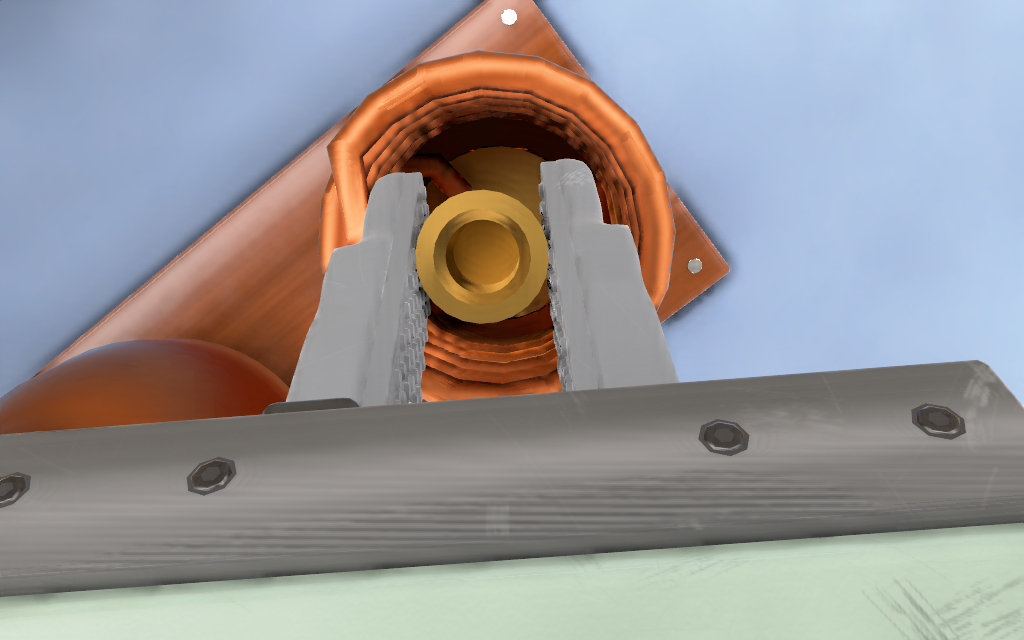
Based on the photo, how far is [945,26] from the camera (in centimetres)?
38.8

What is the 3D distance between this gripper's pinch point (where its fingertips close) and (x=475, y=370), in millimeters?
60

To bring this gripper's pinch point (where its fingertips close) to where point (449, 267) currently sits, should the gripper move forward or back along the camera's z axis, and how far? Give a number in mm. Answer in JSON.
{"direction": "back", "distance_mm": 24}

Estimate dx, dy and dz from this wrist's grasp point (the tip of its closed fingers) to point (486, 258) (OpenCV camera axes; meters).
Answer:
(0.001, 0.012, -0.011)

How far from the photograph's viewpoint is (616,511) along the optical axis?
66mm

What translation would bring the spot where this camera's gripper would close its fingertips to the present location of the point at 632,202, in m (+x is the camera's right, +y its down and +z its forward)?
(0.037, -0.006, 0.032)

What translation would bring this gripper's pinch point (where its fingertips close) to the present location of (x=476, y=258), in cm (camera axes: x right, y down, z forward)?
(-0.1, 1.2, -1.1)

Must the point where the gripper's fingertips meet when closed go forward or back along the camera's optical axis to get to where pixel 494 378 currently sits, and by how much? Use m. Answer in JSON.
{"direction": "forward", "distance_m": 0.043}

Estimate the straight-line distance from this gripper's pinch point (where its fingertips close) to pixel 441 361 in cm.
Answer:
6.0

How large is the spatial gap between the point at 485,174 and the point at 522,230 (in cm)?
12.3

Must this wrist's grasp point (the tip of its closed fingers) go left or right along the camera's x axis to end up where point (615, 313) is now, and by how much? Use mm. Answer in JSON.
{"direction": "right", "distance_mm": 21}

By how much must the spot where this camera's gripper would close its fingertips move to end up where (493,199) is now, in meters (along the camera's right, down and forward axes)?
(0.003, 0.003, -0.031)

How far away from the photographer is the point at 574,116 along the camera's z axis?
189mm

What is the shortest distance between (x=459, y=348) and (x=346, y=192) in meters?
0.076

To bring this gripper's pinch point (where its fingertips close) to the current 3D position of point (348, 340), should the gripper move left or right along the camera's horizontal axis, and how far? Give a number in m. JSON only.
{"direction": "left", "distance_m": 0.018}

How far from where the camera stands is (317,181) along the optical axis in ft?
1.274

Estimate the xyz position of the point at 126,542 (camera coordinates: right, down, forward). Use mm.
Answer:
(-35, 20, 67)

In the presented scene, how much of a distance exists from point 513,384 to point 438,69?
0.080m

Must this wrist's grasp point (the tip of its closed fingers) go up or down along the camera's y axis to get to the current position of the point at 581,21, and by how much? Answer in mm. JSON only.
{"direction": "up", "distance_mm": 133}

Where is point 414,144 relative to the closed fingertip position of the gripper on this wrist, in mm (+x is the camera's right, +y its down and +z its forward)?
(-24, -29, 66)
